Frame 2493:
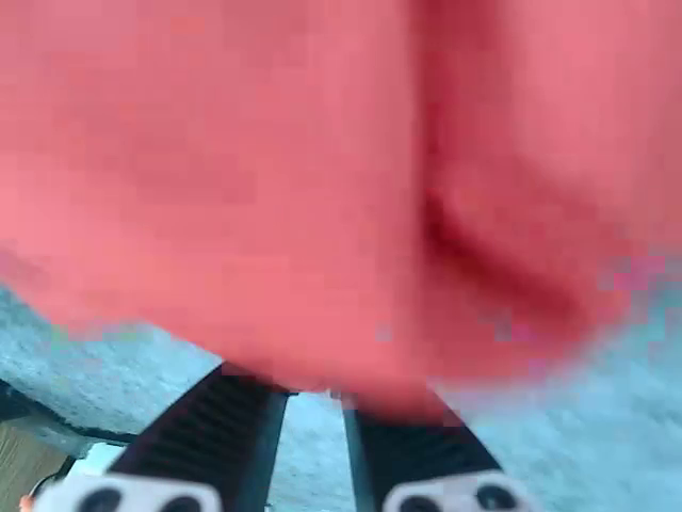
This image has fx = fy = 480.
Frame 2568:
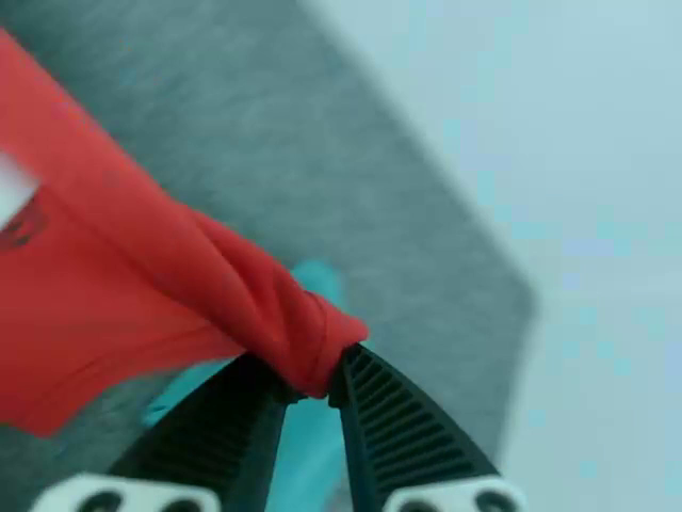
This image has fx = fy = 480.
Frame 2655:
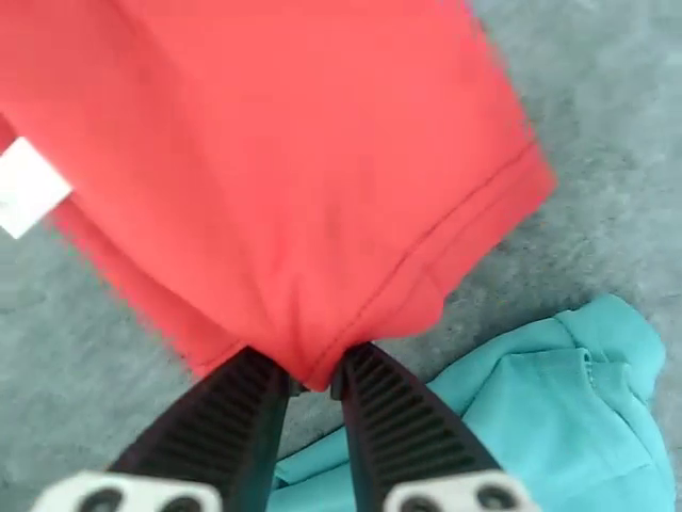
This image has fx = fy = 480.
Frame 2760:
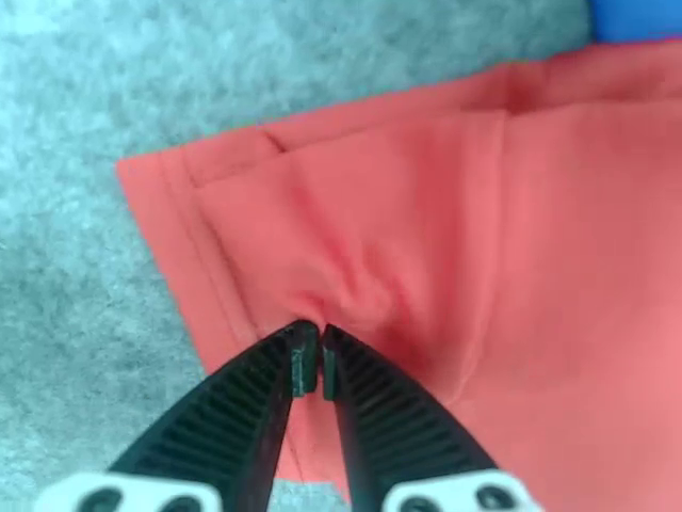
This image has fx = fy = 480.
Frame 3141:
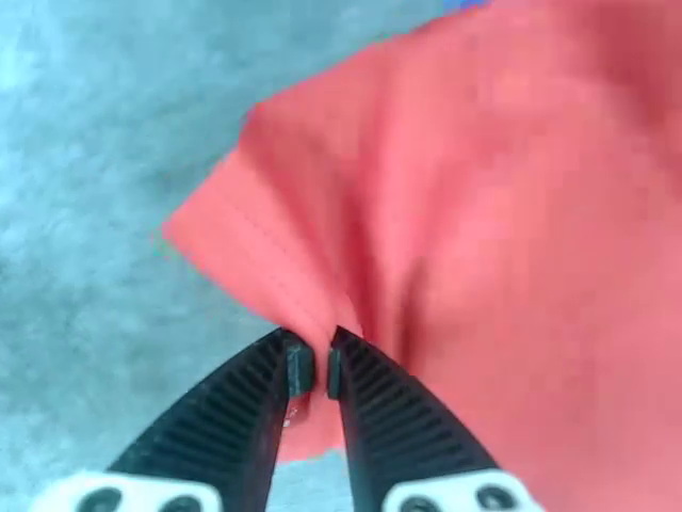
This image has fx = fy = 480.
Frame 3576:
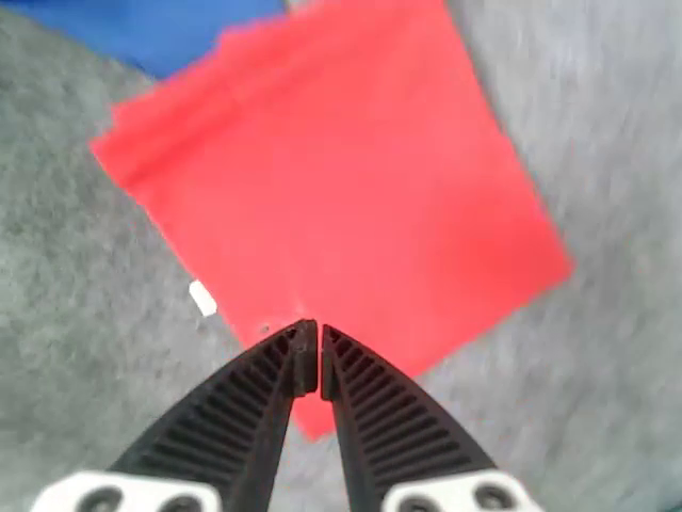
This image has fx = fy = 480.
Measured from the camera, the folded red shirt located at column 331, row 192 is 0.225 m away.
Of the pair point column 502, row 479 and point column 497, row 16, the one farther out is point column 497, row 16.
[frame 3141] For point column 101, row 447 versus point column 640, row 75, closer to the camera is point column 640, row 75.
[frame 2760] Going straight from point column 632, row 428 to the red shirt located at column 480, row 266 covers 0.070 m.
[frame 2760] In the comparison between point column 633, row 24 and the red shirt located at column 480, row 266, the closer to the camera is point column 633, row 24.
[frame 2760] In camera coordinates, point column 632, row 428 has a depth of 0.137 m.
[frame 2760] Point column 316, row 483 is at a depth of 0.166 m.
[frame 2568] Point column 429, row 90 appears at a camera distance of 0.516 m.
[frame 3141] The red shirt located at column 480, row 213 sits 0.141 m from the camera.
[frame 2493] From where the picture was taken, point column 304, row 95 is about 0.093 m away.
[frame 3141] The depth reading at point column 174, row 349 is 0.167 m.
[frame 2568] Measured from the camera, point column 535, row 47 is 0.438 m away.
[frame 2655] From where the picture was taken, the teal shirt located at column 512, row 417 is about 0.189 m away.
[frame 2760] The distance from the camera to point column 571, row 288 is 0.119 m.
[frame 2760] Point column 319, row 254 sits 0.119 m from the camera.
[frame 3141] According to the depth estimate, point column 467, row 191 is 0.139 m from the camera.
